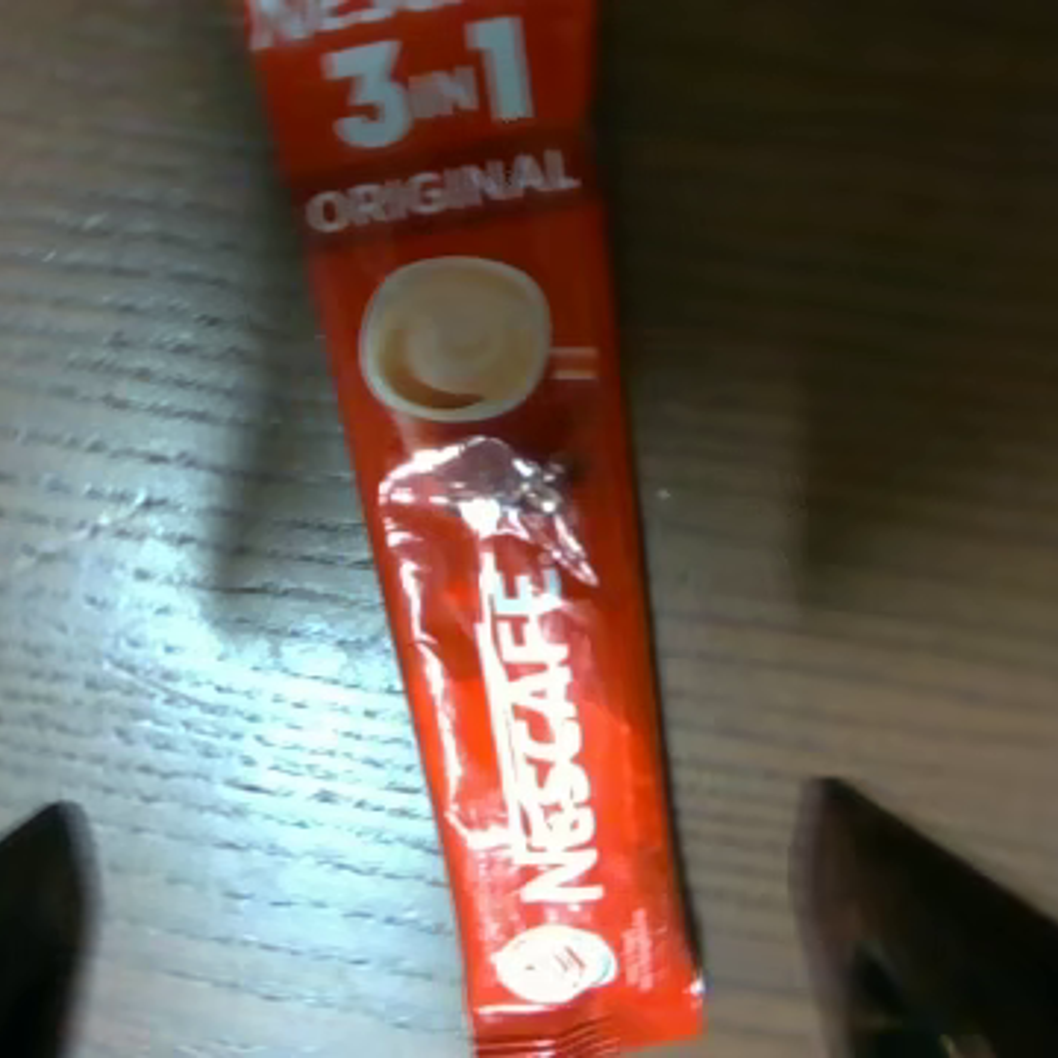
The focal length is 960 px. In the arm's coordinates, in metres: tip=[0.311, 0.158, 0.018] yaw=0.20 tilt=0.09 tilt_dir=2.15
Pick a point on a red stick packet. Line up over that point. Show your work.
Red stick packet: at (427, 89)
Where the gripper would land: (428, 772)
Error right in the image ≈ 0.000 m
Error up in the image ≈ 0.074 m
Image right, in the arm's axes = (cos(yaw), sin(yaw)) = (cos(0.20), sin(0.20)) = (0.980, 0.199)
Image up, in the arm's axes = (-sin(yaw), cos(yaw)) = (-0.199, 0.980)
Move = error right * image right + error up * image up = 0.000 * (0.980, 0.199) + 0.074 * (-0.199, 0.980) = (-0.015, 0.073) m
New position = tip + move = (0.311, 0.158) + (-0.015, 0.073) = (0.296, 0.231) m
Distance to move = sqrt((-0.015)^2 + 0.073^2) = 0.075 m
Lined up before the move (within 0.02 m)? 0.075 >= 0.02, so no
